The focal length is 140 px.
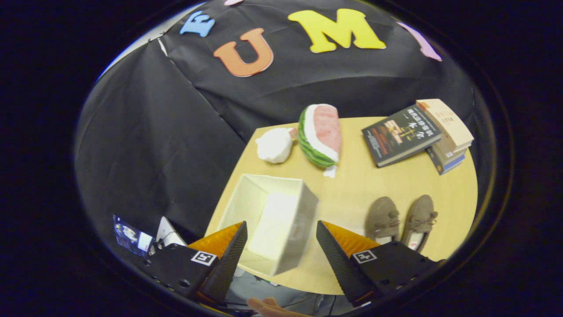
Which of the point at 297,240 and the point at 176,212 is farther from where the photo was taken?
the point at 176,212

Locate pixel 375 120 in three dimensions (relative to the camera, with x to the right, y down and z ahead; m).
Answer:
(0.405, -0.206, 0.517)

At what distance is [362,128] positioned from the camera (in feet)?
1.71

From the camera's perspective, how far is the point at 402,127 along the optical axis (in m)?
0.34

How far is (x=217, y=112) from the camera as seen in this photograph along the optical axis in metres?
0.89

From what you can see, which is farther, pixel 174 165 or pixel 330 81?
pixel 174 165

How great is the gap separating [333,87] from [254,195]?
64.2 cm

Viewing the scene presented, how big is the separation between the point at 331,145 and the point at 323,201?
0.20 metres

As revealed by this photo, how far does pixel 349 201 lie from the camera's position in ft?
1.20

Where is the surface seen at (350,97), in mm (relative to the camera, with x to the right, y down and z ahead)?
(323, -363, 587)

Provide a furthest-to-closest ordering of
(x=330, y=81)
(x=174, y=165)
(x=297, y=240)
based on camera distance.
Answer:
(x=174, y=165) → (x=330, y=81) → (x=297, y=240)

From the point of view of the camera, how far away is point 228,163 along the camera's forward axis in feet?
3.44

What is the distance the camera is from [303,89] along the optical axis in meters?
0.63

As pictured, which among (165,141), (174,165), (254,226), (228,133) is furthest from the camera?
(228,133)

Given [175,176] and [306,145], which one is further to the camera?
[175,176]

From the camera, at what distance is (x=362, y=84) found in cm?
49.9

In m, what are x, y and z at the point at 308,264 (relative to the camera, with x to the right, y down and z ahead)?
(0.063, 0.327, 0.283)

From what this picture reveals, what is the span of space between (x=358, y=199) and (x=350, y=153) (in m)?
0.20

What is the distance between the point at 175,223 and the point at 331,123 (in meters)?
1.25

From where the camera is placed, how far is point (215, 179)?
99.0 centimetres

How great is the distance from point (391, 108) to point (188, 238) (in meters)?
1.66

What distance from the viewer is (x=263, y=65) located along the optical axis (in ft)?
1.81

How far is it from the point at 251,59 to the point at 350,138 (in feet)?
2.17
